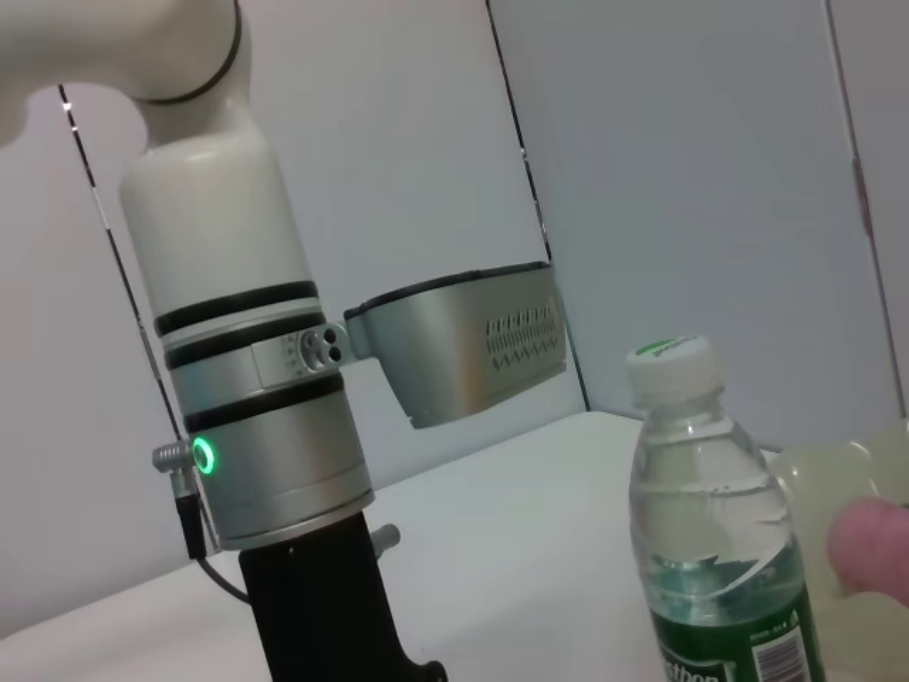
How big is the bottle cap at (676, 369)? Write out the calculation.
Physical size: about 3.1 cm
Edges: (631, 381), (717, 360)
Apparent size = sqrt((717 - 631)^2 + (381 - 360)^2) = 89 px
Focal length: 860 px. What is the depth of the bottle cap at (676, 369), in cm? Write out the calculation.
Depth = focal length * physical size / apparent size = 860 * 3.1 / 89 = 30.0 cm
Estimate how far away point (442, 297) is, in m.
0.307
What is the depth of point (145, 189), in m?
0.302
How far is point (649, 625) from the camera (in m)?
0.477
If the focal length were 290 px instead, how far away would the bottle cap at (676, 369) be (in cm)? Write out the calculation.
Depth = focal length * physical size / apparent size = 290 * 3.1 / 89 = 10.1 cm
